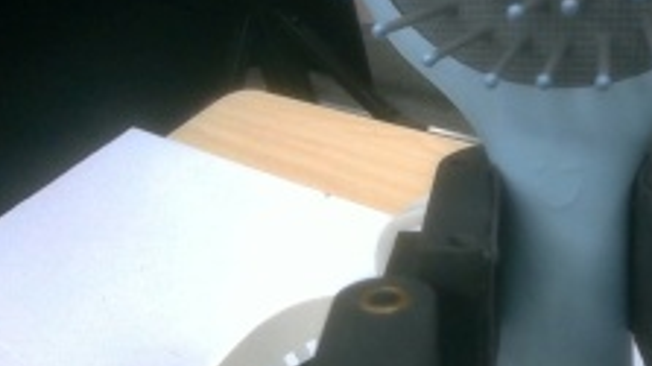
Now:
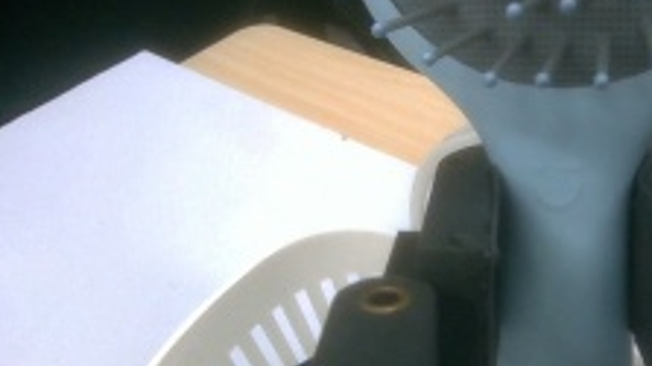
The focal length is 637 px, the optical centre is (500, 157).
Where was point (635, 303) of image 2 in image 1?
on the gripper
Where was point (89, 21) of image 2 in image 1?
[77, 95]
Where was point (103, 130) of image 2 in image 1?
[99, 209]
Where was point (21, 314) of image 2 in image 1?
out of view
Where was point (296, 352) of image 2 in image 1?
out of view
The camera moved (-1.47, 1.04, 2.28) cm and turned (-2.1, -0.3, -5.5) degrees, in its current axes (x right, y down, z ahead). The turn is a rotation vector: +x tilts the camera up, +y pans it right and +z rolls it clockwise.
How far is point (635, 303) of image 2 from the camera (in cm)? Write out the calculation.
In image 1: it moves with the camera, so can't triangulate
Estimated depth ≈ 9.2 cm
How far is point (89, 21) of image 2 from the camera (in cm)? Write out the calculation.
In image 1: (77, 95)
Lens distortion: small
With the camera's turn undone = (77, 95) rotated by (2.1, 0.3, 5.5) degrees = (89, 31)
Shift in y = 31 - 21 = 10 px
Pixels from centre = 31 - 157 = -126 px
Depth = (focal length × move down - pixels from centre × move ahead) / shift = (637 × 1.04 - (-126) × 2.28) / 10 = (662.48 - (-287.28)) / 10 = 949.76 / 10 = 95.0 cm
